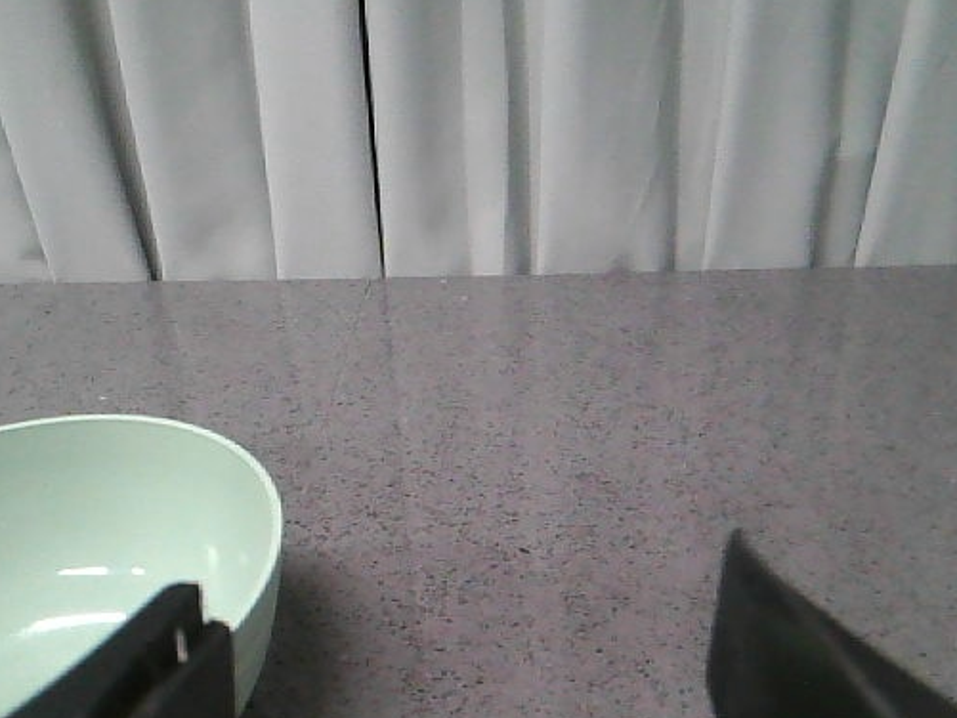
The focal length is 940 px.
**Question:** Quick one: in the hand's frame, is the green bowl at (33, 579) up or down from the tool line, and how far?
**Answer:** 16.0 cm down.

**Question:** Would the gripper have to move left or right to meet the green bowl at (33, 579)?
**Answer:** Left.

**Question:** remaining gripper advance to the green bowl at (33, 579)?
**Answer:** 26.8 cm.

